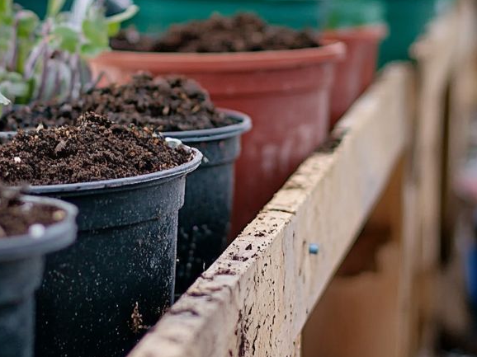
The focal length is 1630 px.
- Tell me the distance between the green plastic plant pot @ x=229, y=3 and the spot at x=466, y=280. Roughly is fine.
- roughly 5 feet
- Please verify whether the lens is less than 4 feet from the terracotta plant pot @ x=257, y=96.
- no
- depth from camera for the green plastic plant pot @ x=229, y=3
Roughly is fine.
- It's 6 feet away.
- depth of the black plastic tub @ x=105, y=285
Roughly is fine.
- Roughly 4 feet from the viewpoint.
- Where along the depth axis is the spot at x=290, y=140, counting from the camera? Roughly is fine.
- Around 5 feet.
- The spot at x=300, y=60: more than 4 feet from the lens or not?
- yes
- does the spot at x=466, y=280 exceed 20 feet in distance from the camera
- no
- Need depth of the spot at x=286, y=82 from the camera. Roughly is fine.
- That's 5 feet.
